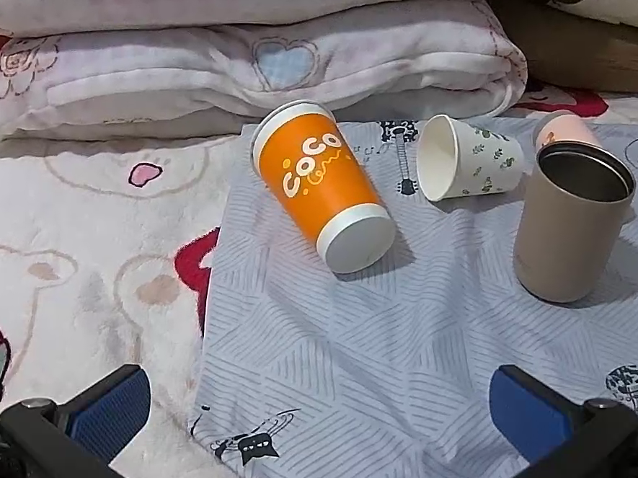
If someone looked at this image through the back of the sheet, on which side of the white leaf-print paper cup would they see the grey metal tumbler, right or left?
Left
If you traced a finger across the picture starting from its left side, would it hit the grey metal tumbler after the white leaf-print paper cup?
Yes
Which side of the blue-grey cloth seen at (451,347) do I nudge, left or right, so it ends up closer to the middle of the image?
Right
